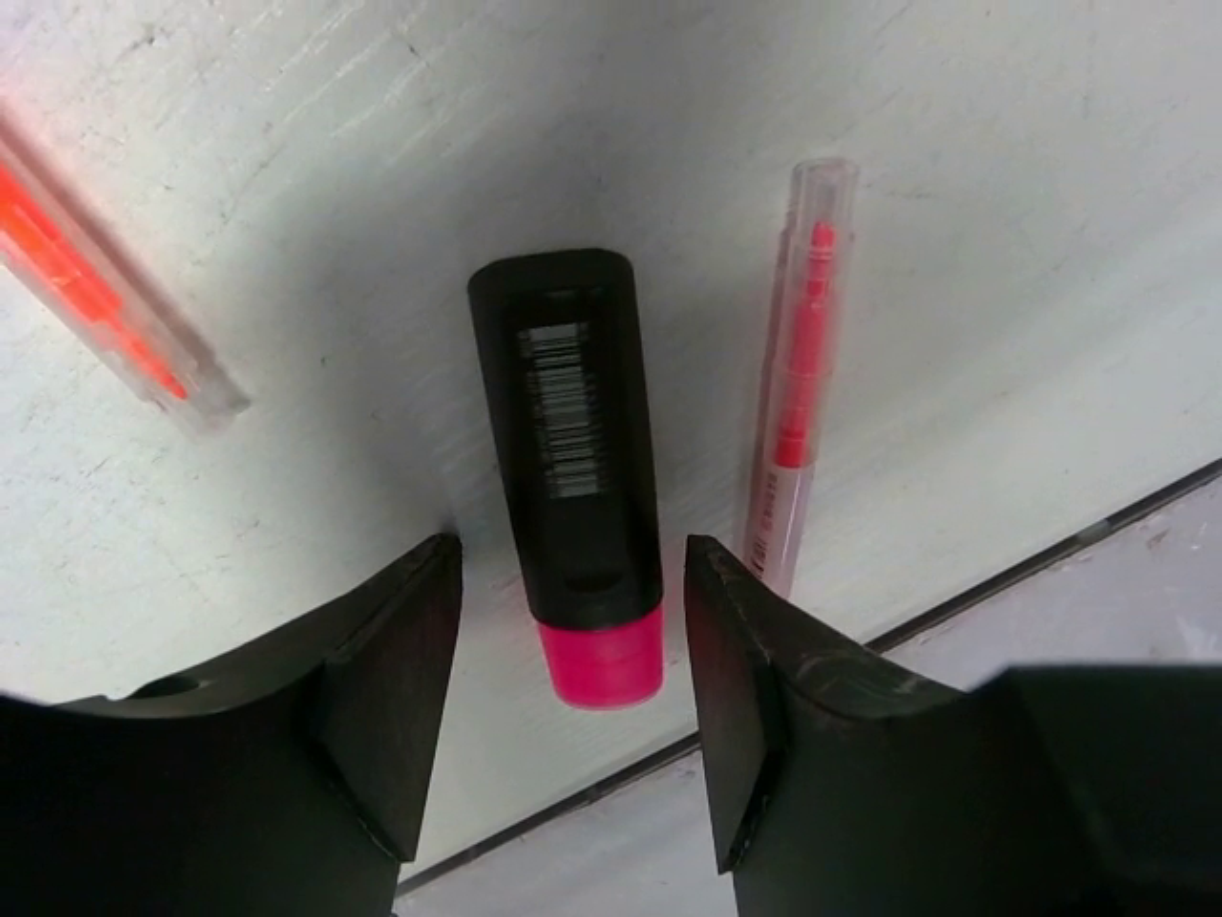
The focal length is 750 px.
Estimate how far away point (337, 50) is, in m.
0.089
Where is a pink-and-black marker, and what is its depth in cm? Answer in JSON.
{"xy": [558, 325], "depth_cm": 10.7}
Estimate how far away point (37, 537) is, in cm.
12.9
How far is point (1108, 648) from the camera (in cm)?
22.0
